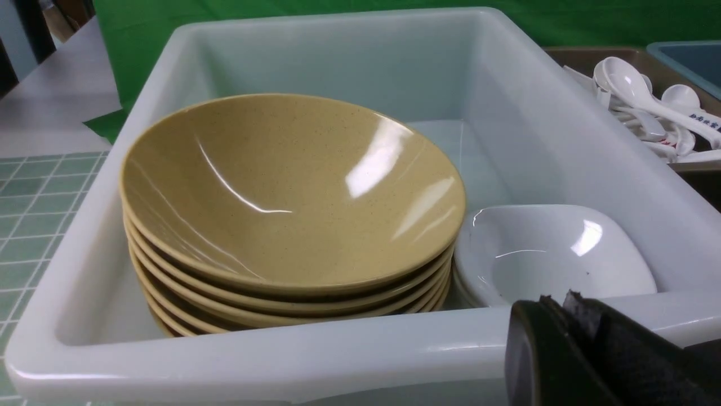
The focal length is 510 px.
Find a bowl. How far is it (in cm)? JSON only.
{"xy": [289, 192], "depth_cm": 41.8}
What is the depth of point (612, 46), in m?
0.742
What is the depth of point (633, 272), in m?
0.342
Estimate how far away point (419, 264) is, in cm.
27.6
